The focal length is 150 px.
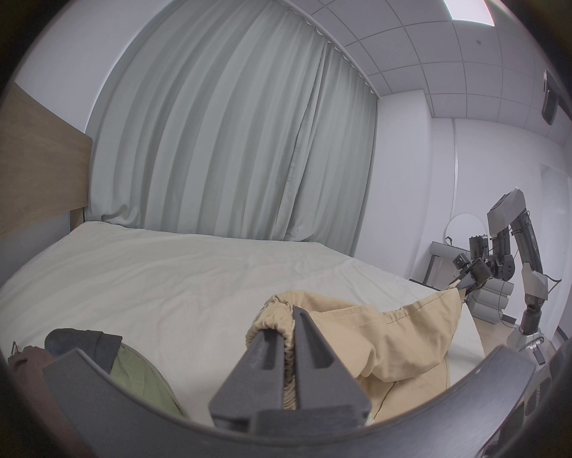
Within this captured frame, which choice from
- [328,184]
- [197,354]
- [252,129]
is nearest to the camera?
[197,354]

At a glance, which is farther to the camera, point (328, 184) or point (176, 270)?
point (328, 184)

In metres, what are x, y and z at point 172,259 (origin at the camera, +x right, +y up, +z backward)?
(-0.441, -0.118, -0.515)

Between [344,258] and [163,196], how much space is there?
1418mm

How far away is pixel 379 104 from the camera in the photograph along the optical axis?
6.127ft

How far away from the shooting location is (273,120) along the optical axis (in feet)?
3.555

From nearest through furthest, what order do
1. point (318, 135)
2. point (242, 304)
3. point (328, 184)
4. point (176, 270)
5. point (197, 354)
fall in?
1. point (197, 354)
2. point (242, 304)
3. point (176, 270)
4. point (318, 135)
5. point (328, 184)

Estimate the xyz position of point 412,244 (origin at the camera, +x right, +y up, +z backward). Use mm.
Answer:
(1713, -212, -1718)

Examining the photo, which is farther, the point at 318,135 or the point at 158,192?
the point at 318,135

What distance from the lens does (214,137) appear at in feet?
2.881

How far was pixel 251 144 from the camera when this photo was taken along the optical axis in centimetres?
104.2

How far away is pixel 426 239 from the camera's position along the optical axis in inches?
71.66

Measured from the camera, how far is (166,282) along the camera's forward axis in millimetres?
372

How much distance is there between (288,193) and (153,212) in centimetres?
101.9

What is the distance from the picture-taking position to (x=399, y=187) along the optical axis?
5.837 ft

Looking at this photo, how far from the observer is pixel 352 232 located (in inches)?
79.90

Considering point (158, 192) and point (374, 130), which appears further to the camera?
point (374, 130)

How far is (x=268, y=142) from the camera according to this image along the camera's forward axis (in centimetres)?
111.6

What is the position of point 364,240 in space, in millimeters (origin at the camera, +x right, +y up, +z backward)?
(1119, -164, -2055)

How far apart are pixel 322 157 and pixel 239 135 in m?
0.836

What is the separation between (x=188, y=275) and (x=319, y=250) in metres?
1.067

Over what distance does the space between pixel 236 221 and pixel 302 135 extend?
93.0 centimetres

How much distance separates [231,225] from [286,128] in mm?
913
